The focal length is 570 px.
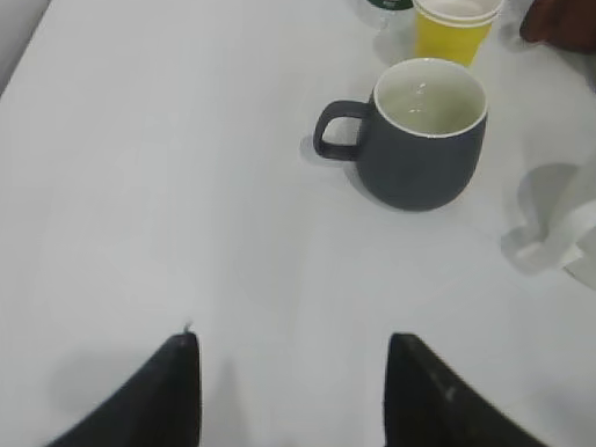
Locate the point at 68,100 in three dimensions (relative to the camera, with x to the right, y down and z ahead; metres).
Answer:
(-0.199, -0.107, 0.491)

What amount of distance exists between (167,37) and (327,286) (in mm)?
306

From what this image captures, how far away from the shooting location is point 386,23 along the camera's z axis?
0.551 m

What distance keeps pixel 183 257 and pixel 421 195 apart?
174mm

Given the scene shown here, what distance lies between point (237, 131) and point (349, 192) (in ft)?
0.364

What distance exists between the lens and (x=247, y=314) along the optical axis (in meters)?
0.376

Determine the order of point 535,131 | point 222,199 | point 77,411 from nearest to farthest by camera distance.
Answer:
1. point 77,411
2. point 222,199
3. point 535,131

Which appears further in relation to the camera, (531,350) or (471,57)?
(471,57)

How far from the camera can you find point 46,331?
0.366 m

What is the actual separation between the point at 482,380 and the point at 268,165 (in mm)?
220

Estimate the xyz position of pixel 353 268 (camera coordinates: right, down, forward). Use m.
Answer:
(0.038, 0.031, 0.398)

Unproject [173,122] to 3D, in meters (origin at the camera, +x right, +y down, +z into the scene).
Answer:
(-0.105, -0.086, 0.479)

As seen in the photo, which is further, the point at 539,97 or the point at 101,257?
the point at 539,97

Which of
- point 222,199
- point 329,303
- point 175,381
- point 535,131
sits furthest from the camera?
point 535,131

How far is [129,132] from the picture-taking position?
47.0 centimetres

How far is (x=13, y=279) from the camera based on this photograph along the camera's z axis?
1.272 ft

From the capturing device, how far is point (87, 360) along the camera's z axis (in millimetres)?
355

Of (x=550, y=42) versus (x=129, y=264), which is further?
(x=550, y=42)

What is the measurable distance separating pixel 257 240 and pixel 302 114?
5.30 inches

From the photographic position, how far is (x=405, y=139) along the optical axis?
14.72 inches

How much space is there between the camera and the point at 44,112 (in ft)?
1.579

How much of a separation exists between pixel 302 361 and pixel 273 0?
1.267 feet

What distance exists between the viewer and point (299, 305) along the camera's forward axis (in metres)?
0.381
